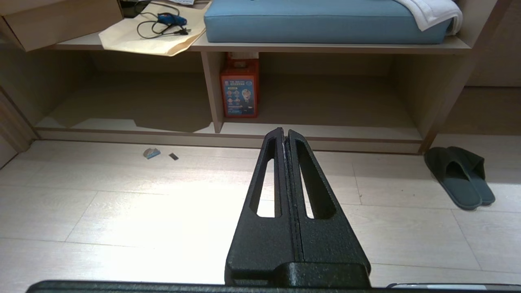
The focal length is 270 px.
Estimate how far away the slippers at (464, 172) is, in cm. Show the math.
Actual size ≈ 18.7 cm
Edges: (443, 189), (483, 158)
Size in the image = √((483 - 443)² + (189 - 158)²) = 51 px
Distance from the camera = focal length · actual size / size in the image = 270 · 18.7 / 51 = 99.0 cm
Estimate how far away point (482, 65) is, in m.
1.299
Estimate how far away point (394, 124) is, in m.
1.068
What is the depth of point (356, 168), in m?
1.006
